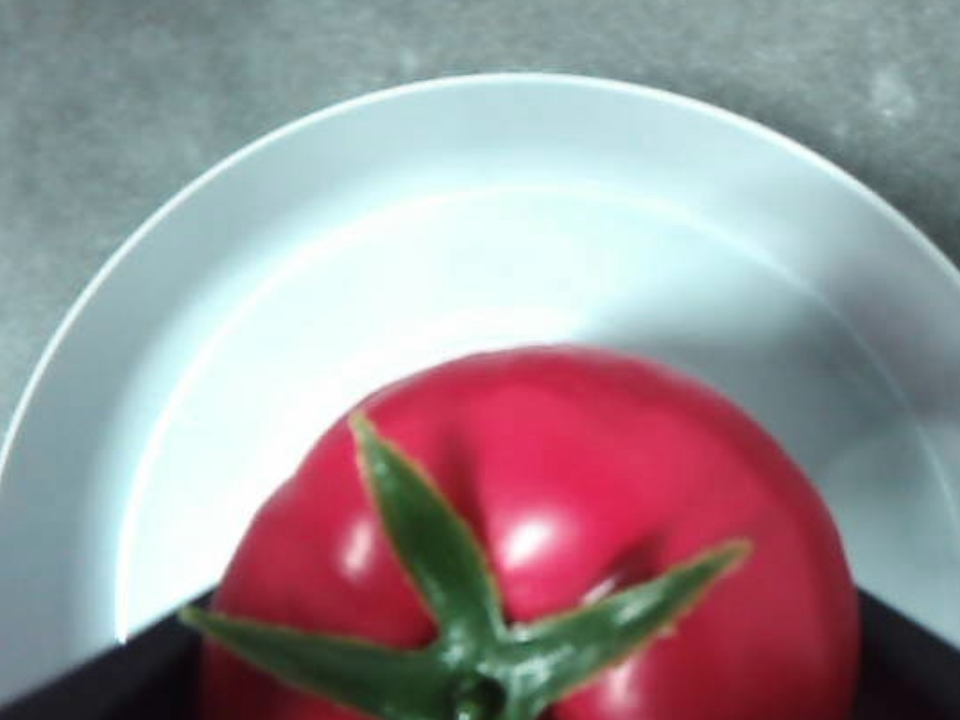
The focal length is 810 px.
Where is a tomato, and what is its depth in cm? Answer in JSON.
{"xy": [591, 477], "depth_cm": 7.3}
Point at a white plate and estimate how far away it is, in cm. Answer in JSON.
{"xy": [416, 226], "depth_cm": 15.0}
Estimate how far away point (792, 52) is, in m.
0.145
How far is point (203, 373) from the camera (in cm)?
15.6
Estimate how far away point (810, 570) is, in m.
0.077
